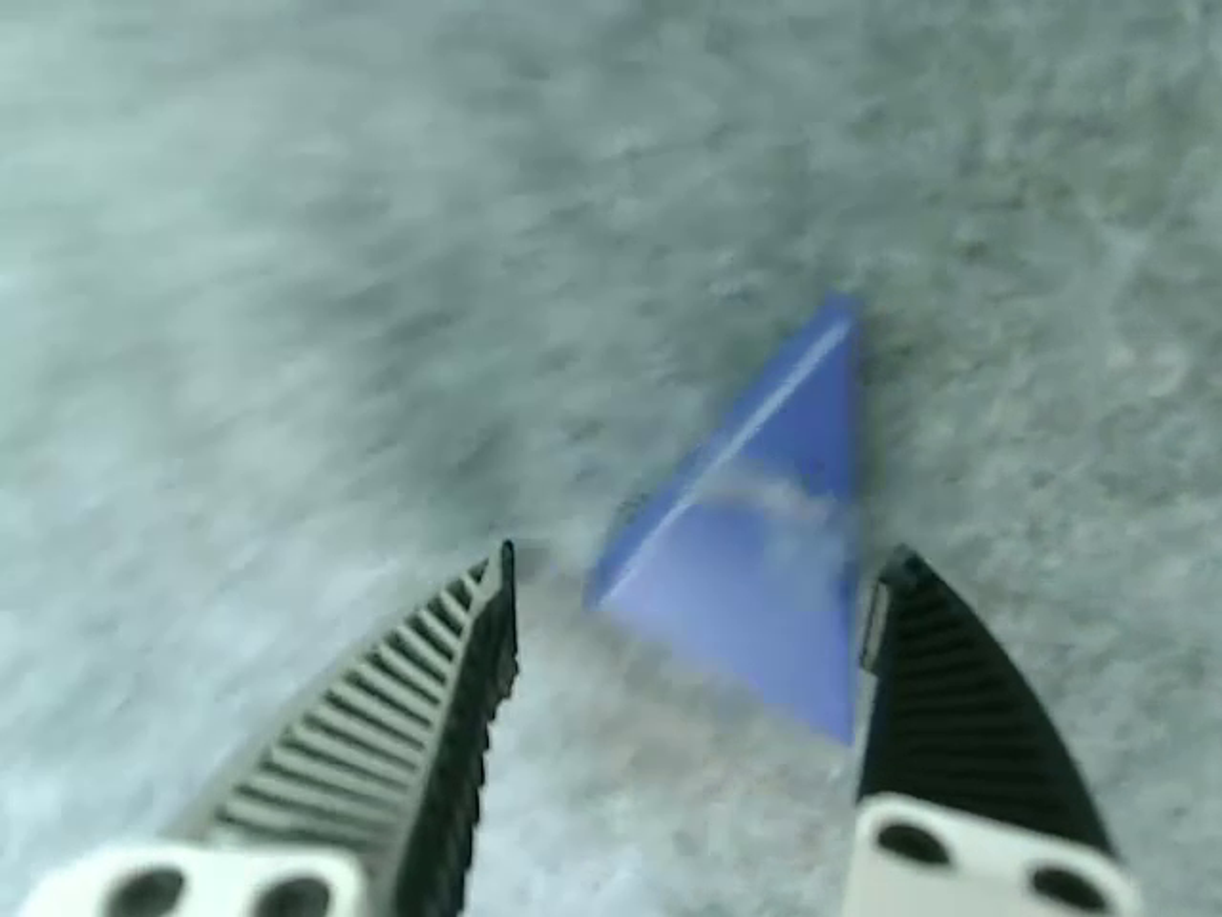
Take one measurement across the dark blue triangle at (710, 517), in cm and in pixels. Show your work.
True span ≈ 3.2 cm
Opposite edges: (630, 516), (855, 520)
Span in pixels = √((855 − 630)² + (520 − 516)²) = 225 px
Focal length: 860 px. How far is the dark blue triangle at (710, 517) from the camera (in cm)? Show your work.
Distance from the camera = focal length × true span ÷ span in pixels = 860 × 3.2 ÷ 225 = 12.2 cm
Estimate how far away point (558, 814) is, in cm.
14.4
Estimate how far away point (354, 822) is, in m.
0.079
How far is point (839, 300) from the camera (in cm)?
11.0
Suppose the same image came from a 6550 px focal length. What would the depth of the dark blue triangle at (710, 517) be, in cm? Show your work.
Distance from the camera = focal length × true span ÷ span in pixels = 6550 × 3.2 ÷ 225 = 93.2 cm
